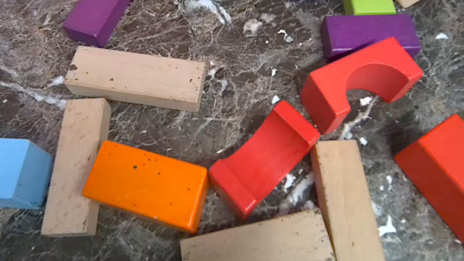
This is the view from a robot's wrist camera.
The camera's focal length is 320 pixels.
Should the camera pan right to bring the light blue cube at (x=3, y=171) to the centre of the shot?
A. no
B. yes
A.
On the horizontal interval spanning the centers of the light blue cube at (x=3, y=171) and the orange block at (x=148, y=183), which end, left or right, is the orange block at (x=148, y=183) at?
A. left
B. right
B.
